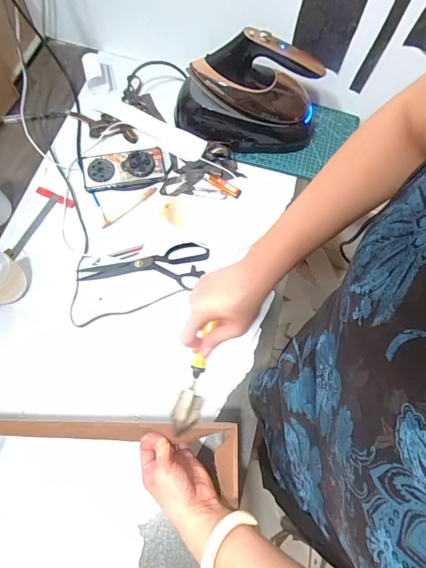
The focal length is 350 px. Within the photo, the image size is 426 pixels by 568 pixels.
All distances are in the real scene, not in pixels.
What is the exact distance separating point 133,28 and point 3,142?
44.2 centimetres

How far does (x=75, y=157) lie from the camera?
0.76m

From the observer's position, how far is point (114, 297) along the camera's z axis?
650mm

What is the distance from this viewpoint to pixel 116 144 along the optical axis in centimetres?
78.7

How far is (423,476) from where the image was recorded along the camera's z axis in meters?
0.15

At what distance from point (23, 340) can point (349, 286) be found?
58.5 cm

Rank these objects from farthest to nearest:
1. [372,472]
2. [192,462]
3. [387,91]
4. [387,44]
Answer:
1. [387,91]
2. [387,44]
3. [192,462]
4. [372,472]

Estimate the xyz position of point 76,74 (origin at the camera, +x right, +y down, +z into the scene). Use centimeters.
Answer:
(-33.4, -51.5, 84.6)

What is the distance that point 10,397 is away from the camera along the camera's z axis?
1.909 feet

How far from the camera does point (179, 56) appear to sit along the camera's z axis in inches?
39.58

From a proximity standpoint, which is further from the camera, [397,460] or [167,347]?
[167,347]

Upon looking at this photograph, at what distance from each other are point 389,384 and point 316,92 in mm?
840

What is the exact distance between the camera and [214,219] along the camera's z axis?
2.350 feet

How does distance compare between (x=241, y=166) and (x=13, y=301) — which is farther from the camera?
(x=241, y=166)

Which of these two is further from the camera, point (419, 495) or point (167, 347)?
point (167, 347)

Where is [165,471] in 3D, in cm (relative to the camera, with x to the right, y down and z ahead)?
(-5.7, 22.7, 41.7)

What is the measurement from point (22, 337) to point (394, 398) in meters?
0.62

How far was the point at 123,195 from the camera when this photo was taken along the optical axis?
2.397ft

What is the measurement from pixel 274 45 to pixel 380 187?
449mm

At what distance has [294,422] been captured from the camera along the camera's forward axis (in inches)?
13.52

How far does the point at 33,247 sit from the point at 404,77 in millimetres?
869

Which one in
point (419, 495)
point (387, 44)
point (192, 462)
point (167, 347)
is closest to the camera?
point (419, 495)

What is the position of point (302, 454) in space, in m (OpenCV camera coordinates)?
(0.084, 0.160, 0.324)
